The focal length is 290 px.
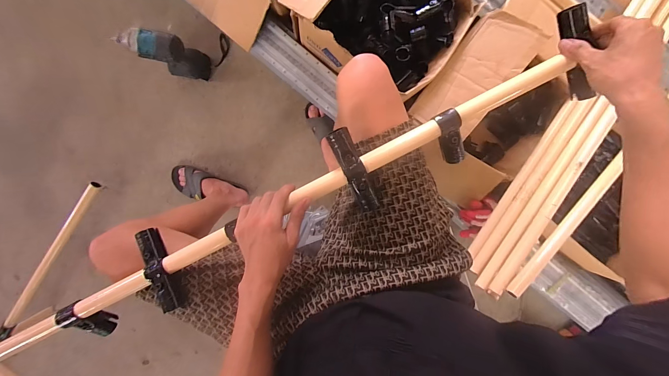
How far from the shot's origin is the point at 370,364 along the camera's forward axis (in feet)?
1.08

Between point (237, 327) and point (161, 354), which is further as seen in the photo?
point (161, 354)

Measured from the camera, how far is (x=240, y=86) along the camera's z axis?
920 mm

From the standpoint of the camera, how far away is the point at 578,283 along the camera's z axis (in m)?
0.80

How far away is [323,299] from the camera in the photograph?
1.444ft

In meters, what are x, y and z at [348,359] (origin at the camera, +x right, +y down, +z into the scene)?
(0.017, 0.203, 0.342)

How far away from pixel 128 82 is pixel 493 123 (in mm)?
1092

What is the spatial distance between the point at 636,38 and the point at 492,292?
1.632 ft

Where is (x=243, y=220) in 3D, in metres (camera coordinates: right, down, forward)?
(-0.131, 0.047, 0.419)

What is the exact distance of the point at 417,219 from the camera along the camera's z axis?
0.45 m

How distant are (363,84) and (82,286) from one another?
3.883 ft

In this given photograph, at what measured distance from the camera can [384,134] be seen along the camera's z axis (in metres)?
0.44

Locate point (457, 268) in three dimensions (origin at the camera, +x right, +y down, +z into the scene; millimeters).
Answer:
(195, 127, 458)

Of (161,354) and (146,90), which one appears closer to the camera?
(146,90)

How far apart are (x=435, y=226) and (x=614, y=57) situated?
30.0 cm

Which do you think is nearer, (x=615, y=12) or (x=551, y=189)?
(x=551, y=189)

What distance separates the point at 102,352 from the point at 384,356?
1190 mm

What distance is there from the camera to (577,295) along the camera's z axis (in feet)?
2.62

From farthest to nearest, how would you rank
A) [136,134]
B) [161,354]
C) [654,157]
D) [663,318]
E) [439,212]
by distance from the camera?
1. [161,354]
2. [136,134]
3. [439,212]
4. [654,157]
5. [663,318]

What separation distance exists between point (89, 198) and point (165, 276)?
0.57m

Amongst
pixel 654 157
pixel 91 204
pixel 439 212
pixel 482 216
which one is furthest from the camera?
pixel 91 204

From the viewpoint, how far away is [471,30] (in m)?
0.68

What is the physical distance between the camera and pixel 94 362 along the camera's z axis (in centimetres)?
105.5
